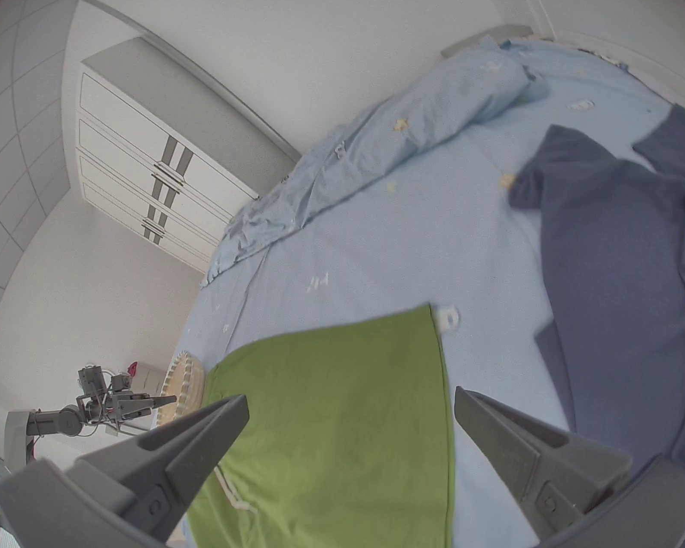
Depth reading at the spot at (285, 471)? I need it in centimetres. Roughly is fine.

21

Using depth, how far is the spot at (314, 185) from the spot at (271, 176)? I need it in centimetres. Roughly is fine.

100

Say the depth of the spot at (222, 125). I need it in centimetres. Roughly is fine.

116

